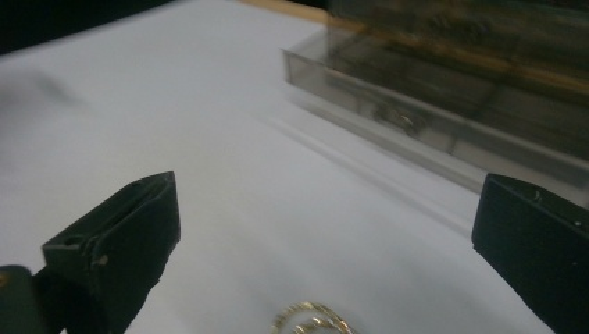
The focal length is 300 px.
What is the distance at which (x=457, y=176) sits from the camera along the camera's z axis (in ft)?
0.744

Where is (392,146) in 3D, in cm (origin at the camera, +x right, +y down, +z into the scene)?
(8.3, -1.7, 25.4)

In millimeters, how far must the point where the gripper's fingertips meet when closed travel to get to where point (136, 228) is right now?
64

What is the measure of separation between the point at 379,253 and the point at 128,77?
362mm

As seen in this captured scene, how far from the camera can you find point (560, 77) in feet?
0.607

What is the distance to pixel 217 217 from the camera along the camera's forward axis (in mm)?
215

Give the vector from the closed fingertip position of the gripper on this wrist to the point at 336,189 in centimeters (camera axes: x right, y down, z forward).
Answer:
(2.3, 1.1, 11.3)

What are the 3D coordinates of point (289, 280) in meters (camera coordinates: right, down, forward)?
(-0.003, 0.067, 0.179)

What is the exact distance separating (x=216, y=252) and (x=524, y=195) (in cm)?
16.9

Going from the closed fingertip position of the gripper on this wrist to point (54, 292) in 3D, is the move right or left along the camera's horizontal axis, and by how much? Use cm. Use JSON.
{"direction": "left", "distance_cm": 5.3}

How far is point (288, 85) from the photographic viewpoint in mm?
334

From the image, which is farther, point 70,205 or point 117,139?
point 117,139

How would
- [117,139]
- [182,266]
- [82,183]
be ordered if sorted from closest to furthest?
1. [182,266]
2. [82,183]
3. [117,139]

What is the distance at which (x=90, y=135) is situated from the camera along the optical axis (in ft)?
0.965

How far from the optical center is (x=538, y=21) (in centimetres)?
17.8

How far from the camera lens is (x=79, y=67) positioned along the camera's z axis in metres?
0.403

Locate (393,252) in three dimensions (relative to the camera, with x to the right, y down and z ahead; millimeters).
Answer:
(62, 53, 187)

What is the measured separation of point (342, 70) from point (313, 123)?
6.5cm

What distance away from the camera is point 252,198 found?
225 mm

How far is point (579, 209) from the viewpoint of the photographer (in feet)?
0.224

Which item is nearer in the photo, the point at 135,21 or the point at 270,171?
the point at 270,171

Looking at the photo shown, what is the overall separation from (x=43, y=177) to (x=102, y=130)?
67 millimetres

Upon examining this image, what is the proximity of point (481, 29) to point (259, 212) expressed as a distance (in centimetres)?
19.5

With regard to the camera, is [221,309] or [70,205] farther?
[70,205]

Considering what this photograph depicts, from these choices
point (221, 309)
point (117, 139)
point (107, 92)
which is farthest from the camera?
point (107, 92)

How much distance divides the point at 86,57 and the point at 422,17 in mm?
440

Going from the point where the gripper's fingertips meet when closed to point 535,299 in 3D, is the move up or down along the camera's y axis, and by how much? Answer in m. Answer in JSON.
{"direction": "down", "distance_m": 0.024}
